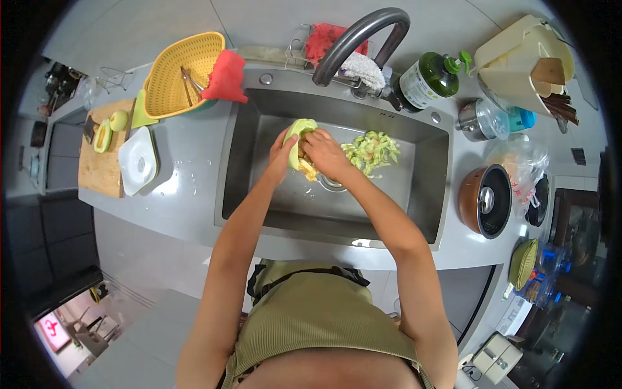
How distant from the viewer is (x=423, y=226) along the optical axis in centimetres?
59.0

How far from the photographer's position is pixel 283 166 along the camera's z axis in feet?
1.437

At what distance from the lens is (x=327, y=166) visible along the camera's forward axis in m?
0.424

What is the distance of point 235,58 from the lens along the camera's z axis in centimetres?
36.1

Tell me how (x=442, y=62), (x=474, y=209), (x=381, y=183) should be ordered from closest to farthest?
(x=442, y=62)
(x=474, y=209)
(x=381, y=183)

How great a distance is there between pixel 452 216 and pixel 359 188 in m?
0.391

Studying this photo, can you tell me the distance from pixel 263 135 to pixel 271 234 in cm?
45.3

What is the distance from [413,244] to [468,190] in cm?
33.5

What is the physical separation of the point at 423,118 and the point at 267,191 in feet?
1.619

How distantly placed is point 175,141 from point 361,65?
0.517 meters

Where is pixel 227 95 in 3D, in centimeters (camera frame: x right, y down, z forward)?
(-18.8, -23.2, 38.7)

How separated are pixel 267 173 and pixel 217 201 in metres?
0.174

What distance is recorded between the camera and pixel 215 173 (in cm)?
48.0

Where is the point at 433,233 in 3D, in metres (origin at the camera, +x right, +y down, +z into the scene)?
(0.386, 0.115, 0.527)

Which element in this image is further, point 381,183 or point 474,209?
point 381,183

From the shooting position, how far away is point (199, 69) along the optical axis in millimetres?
436

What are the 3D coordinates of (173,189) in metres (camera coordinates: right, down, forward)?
(-0.391, -0.019, 0.476)

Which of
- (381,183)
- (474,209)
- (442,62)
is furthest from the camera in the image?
(381,183)

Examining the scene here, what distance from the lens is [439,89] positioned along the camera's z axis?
1.041ft

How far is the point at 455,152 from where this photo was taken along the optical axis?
1.640ft

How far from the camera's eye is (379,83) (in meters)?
0.325
